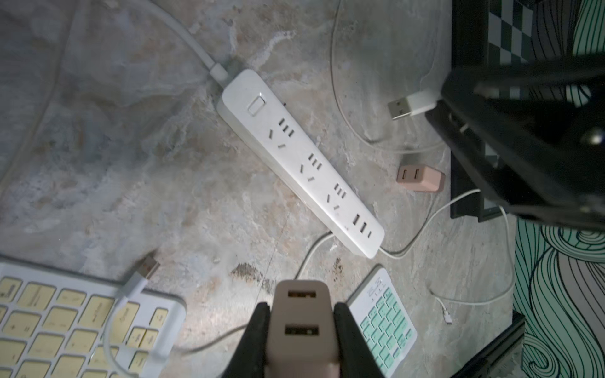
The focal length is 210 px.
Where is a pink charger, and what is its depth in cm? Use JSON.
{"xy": [301, 344], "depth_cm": 6.8}
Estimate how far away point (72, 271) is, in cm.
15.1
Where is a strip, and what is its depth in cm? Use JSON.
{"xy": [301, 163], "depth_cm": 19.8}
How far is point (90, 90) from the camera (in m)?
0.150
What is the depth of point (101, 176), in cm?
15.5
